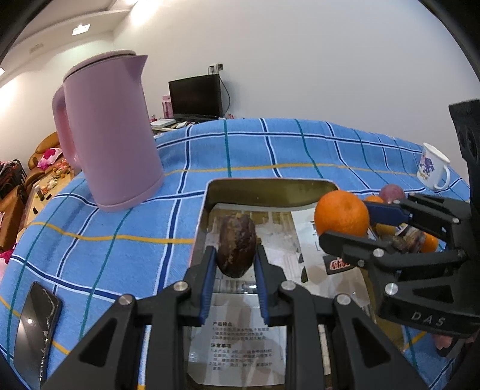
### The dark wrinkled fruit length?
1.5 inches

### How far apart are the paper-lined tin tray at pixel (270, 188) and the dark wrinkled fruit at pixel (236, 246) in real space, point to point?
4.8 inches

### What does the dark wrinkled fruit measure across?
0.8 inches

### Tell me the distance between the camera and the paper-lined tin tray.
8.2 inches

### How far is the dark wrinkled fruit from me, looking through this camera?
3.9 inches

